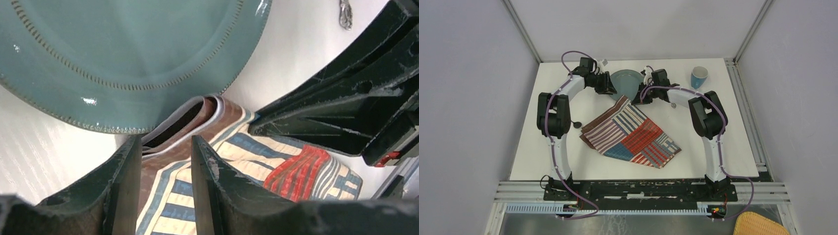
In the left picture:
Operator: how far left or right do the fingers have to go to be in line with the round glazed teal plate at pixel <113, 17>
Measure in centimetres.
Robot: 3.1 centimetres left
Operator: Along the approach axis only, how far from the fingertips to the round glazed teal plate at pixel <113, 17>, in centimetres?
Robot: 7.1 centimetres
